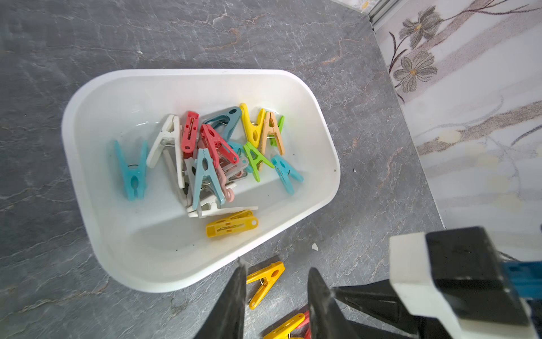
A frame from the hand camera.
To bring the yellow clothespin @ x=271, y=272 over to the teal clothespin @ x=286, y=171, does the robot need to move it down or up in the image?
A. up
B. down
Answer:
A. up
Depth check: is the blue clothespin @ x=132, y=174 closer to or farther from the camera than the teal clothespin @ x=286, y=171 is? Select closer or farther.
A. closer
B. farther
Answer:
A. closer
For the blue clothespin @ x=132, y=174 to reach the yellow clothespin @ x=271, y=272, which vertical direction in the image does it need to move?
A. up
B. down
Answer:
B. down
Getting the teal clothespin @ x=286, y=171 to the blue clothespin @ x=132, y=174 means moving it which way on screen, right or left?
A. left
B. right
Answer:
A. left
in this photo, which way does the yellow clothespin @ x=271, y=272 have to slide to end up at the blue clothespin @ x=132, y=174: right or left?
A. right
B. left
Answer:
B. left
